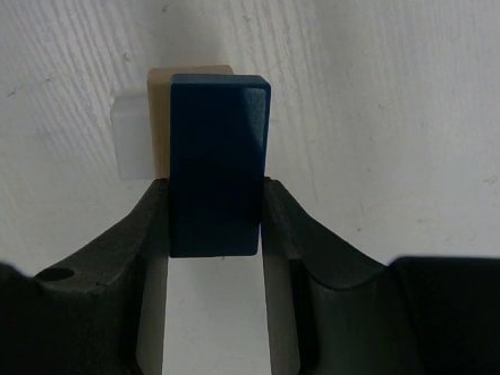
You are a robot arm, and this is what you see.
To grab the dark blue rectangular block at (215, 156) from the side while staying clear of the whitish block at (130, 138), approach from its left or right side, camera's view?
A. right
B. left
A
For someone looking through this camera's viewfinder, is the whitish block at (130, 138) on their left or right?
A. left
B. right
A
